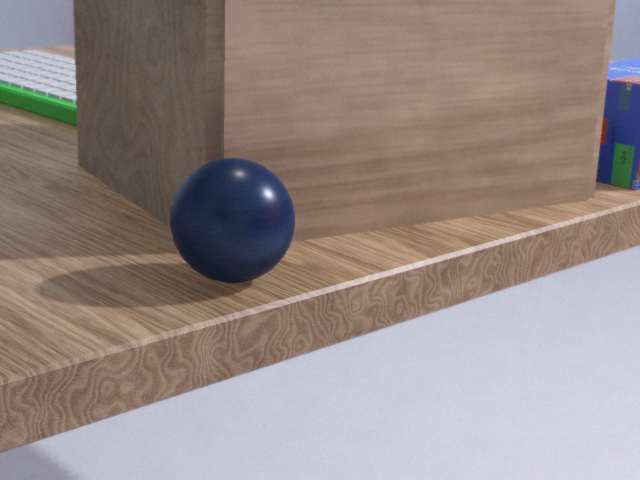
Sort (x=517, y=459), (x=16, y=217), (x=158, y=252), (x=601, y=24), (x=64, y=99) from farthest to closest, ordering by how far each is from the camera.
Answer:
(x=517, y=459)
(x=64, y=99)
(x=601, y=24)
(x=16, y=217)
(x=158, y=252)

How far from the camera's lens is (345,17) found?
1.808 feet

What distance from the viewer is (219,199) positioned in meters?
0.478

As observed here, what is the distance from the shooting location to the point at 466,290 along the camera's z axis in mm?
577

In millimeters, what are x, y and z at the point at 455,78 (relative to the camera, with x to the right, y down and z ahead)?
(73, -87, 596)

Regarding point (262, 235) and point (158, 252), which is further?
point (158, 252)

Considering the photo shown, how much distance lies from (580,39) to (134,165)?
263 mm

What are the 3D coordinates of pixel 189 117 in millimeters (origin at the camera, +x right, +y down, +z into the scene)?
(-64, -60, 548)

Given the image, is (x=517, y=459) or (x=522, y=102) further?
(x=517, y=459)

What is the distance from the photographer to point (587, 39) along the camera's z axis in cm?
63.6

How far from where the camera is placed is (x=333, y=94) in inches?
22.04

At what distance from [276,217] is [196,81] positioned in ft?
0.303

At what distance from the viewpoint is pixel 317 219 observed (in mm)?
576

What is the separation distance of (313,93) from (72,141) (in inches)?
11.02

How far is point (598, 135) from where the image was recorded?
2.185 feet

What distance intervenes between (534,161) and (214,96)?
20.8cm

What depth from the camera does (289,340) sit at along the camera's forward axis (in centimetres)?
49.8

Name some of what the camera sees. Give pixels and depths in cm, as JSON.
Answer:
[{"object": "ball", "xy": [232, 220], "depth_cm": 47.7}]
